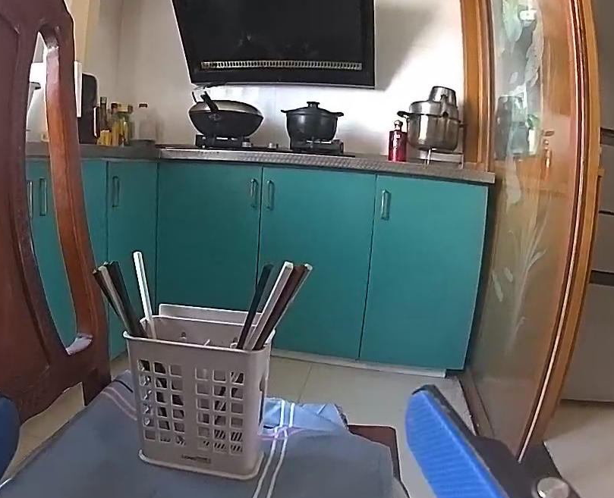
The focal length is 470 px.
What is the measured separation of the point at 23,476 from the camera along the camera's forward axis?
0.363m

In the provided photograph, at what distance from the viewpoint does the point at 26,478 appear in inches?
14.29

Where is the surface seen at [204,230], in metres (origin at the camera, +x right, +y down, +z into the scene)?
(-0.400, -0.075, 1.804)

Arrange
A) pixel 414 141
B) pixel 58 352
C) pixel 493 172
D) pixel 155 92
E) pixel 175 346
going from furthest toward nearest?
1. pixel 155 92
2. pixel 414 141
3. pixel 493 172
4. pixel 58 352
5. pixel 175 346

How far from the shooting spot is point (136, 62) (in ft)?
7.308

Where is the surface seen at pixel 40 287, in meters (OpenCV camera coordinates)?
(-0.292, 0.043, 0.456)

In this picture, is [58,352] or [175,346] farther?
[58,352]

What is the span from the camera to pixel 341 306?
5.819ft

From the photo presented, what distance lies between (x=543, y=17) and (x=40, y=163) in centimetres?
141.3

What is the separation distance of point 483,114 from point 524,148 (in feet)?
1.873

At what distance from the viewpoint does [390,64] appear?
2.090m

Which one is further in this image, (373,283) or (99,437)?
(373,283)

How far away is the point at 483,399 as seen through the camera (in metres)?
1.444

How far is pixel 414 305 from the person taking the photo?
173.2 cm

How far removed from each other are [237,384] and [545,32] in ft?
3.891

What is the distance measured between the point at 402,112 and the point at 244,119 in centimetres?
71.1

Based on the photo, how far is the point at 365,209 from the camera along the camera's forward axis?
170.3cm

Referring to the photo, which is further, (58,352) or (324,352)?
(324,352)

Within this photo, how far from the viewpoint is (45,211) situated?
44.02 inches

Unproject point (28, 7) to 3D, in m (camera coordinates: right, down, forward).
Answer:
(-0.324, -0.305, 0.442)

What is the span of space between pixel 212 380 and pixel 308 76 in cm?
189.5

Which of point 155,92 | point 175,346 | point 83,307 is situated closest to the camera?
point 175,346

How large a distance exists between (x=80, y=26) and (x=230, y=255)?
51.01 inches
